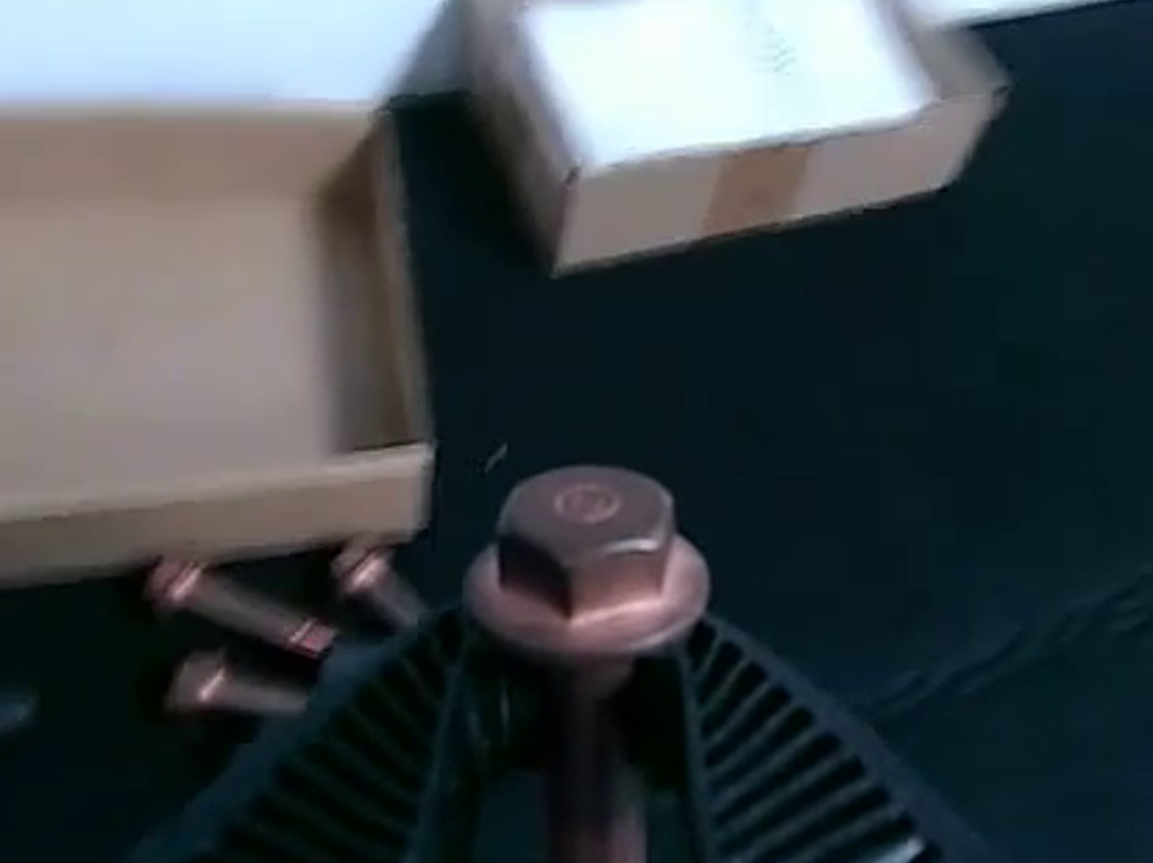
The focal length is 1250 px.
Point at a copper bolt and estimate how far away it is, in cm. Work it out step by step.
Location: (179, 586)
Opposite edges: (149, 576), (334, 637)
Size in pixels = √((334 − 149)² + (637 − 576)²) = 195 px
True size ≈ 5.4 cm
Depth = focal length × true size ÷ size in pixels = 1250 × 5.4 ÷ 195 = 34.6 cm
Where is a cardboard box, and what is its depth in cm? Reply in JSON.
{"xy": [132, 335], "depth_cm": 38.4}
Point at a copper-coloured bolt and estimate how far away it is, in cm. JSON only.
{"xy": [204, 683], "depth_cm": 33.4}
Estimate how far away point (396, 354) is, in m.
0.390
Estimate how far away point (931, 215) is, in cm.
51.1
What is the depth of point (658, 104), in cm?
45.1
